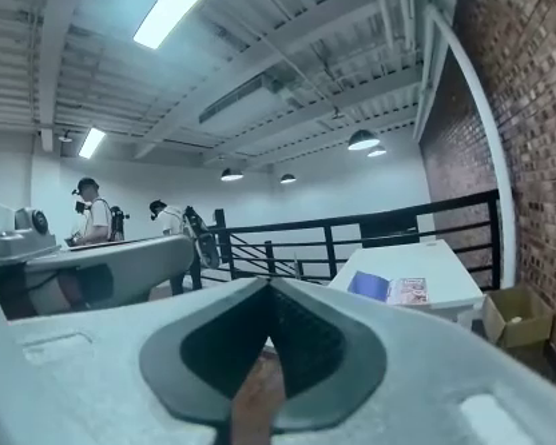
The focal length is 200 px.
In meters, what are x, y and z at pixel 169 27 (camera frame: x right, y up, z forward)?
(-0.708, 1.212, 0.814)

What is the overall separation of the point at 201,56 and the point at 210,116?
3.480 feet

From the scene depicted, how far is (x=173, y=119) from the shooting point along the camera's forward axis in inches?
107.82

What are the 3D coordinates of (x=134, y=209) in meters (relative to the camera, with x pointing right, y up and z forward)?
(-3.215, 0.182, 3.977)

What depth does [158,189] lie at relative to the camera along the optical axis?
4.428 m

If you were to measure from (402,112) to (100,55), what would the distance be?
589.5 cm

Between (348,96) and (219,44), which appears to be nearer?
(219,44)

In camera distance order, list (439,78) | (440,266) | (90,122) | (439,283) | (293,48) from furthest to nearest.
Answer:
(90,122), (439,78), (293,48), (440,266), (439,283)

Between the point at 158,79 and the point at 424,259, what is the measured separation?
3280 millimetres

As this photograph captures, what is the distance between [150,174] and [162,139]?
1481mm

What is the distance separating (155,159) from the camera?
4334 mm

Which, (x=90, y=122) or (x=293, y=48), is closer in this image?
(x=293, y=48)

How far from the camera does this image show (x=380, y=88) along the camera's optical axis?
2.684 meters

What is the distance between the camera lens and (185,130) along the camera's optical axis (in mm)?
3687

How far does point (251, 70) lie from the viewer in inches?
71.49

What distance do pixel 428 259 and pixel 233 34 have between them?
8.402 feet

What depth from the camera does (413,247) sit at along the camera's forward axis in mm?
1213

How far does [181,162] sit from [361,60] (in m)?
4.726

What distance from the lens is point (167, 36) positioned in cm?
89.1

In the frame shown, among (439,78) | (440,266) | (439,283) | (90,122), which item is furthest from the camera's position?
(90,122)

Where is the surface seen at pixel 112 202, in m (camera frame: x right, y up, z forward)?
(-3.521, 0.280, 3.596)

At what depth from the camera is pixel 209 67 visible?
1978mm
